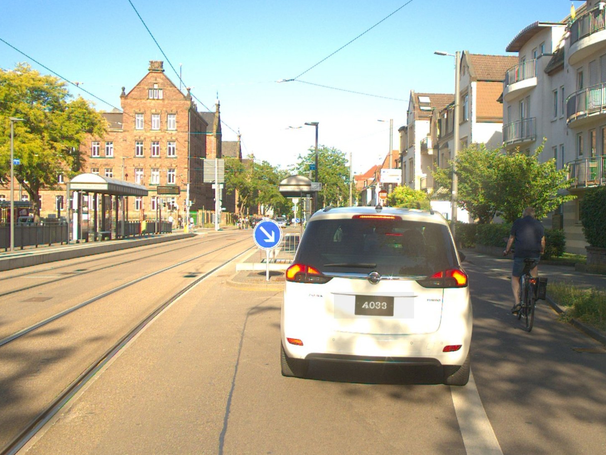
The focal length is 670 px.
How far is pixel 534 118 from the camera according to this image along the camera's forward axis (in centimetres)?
3493

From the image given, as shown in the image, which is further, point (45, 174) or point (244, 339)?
point (45, 174)

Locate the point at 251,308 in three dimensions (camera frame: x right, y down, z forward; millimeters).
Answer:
(-868, 1311, 11452)

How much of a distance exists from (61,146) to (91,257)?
3076 cm

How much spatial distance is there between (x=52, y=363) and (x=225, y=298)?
577cm

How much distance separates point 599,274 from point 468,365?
43.0 ft

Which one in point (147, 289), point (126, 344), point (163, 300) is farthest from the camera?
point (147, 289)

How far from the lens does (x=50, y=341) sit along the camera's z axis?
8643 millimetres

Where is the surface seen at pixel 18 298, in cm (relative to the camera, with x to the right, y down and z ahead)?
(-540, 129, 1319)

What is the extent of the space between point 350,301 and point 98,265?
57.0ft

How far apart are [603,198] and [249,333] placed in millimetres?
12402

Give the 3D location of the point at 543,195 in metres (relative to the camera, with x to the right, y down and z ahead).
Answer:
(10.58, -1.36, 28.92)

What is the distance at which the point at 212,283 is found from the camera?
15796 mm

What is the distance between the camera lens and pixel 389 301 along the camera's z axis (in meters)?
5.89

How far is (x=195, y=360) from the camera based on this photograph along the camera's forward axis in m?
7.38

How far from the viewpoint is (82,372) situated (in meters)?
6.94

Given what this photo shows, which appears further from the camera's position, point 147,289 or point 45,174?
point 45,174

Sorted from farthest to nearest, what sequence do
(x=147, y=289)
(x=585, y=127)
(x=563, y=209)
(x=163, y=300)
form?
(x=563, y=209), (x=585, y=127), (x=147, y=289), (x=163, y=300)

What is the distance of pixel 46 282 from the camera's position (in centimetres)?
1663

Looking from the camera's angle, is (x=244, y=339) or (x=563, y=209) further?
(x=563, y=209)

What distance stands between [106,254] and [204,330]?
1975 centimetres

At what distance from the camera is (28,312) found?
11.1m

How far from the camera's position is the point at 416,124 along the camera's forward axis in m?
66.4
